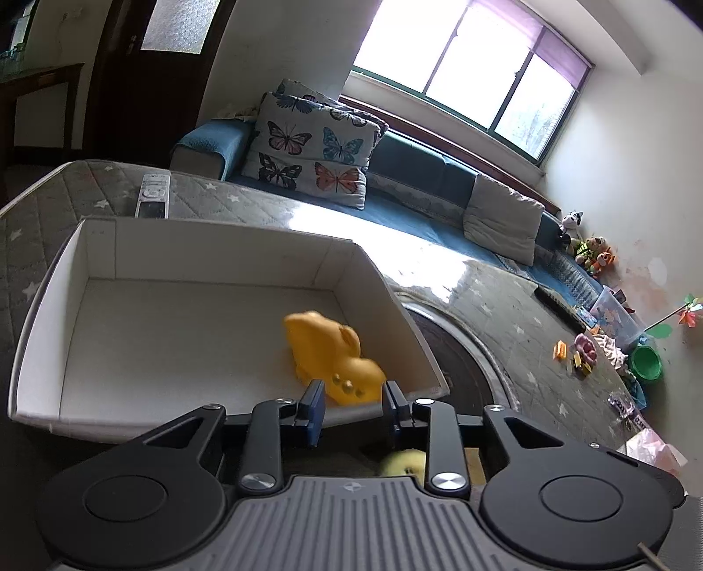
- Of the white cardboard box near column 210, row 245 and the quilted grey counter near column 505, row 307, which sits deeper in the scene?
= quilted grey counter
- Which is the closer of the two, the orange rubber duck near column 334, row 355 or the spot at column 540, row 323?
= orange rubber duck near column 334, row 355
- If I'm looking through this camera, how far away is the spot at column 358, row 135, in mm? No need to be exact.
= 1446
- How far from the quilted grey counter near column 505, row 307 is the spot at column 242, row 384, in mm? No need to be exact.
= 479
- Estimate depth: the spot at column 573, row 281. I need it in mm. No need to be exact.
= 1943
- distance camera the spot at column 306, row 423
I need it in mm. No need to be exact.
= 103
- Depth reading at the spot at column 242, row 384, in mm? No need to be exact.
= 239
